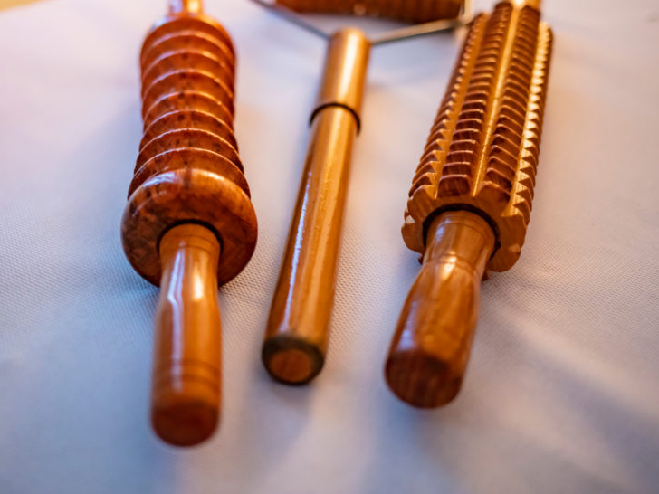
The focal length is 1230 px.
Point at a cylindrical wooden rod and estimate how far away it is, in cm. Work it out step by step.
Pixel: (318, 220)
Endpoints: (287, 381), (351, 28)
Size in the image = √((351 − 287)² + (381 − 28)²) = 359 px
Actual size ≈ 20.1 cm
Depth = focal length × actual size / size in the image = 1230 × 20.1 / 359 = 68.9 cm
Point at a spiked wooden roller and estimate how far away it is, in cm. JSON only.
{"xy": [188, 209], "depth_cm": 63.4}
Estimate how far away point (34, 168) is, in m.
0.795
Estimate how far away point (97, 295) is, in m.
0.685
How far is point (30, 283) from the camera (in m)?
0.692
